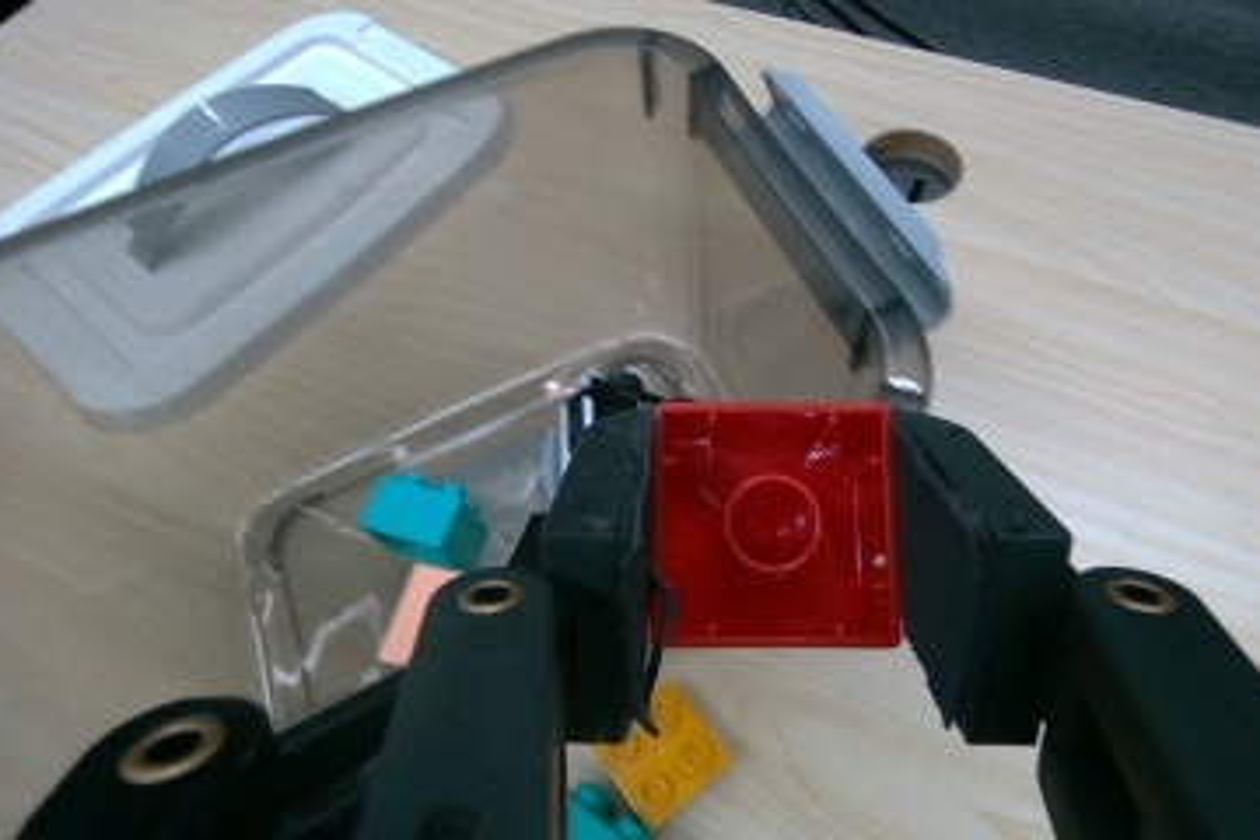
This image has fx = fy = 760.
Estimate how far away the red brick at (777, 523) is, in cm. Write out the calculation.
Real span ~ 3.0 cm
Opposite edges: (777, 407), (777, 645)
Span in the image = 645 - 407 = 238 px
Distance = focal length * real span / span in the image = 760 * 3.0 / 238 = 9.6 cm
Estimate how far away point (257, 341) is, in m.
0.253
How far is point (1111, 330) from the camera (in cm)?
31.7
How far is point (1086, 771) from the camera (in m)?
0.068
